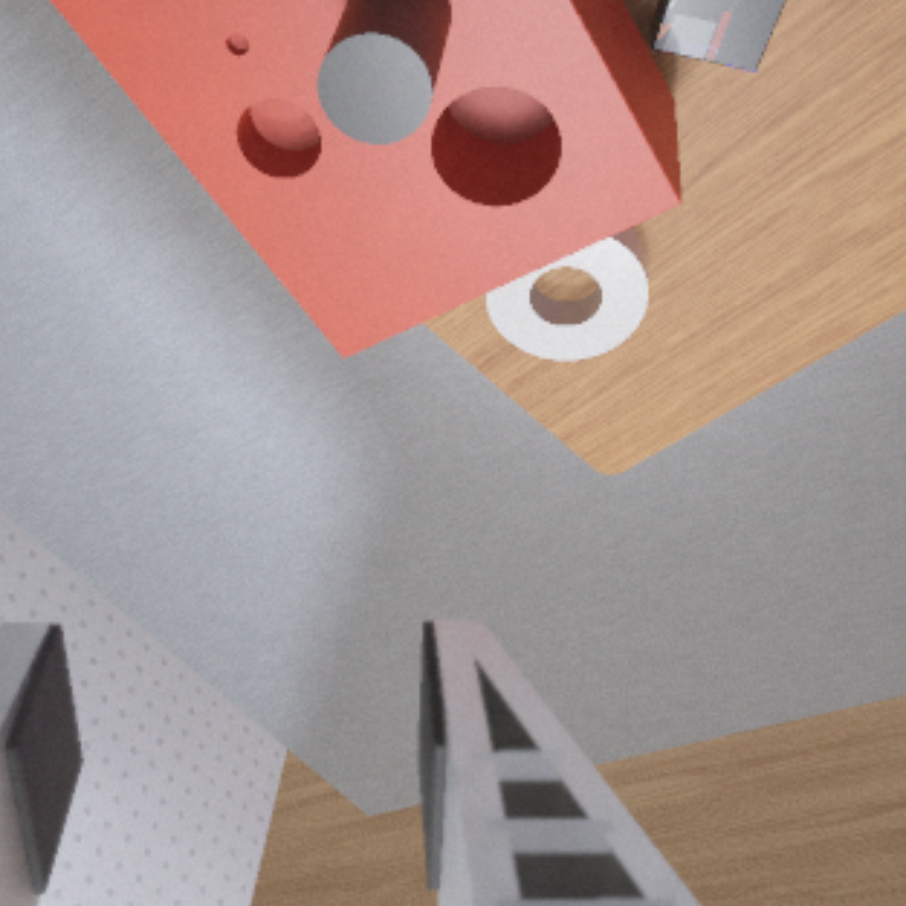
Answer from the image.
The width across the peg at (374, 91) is 1.3 inches.
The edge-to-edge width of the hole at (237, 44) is 0.3 inches.
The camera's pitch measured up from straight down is 44°.
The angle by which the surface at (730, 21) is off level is 0°.
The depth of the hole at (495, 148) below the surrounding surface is 1.8 inches.
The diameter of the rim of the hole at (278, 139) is 1.2 inches.
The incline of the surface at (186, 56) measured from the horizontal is 0°.
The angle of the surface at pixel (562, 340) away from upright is 88°.
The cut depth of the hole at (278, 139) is 0.8 inches.
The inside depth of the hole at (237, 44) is 0.2 inches.
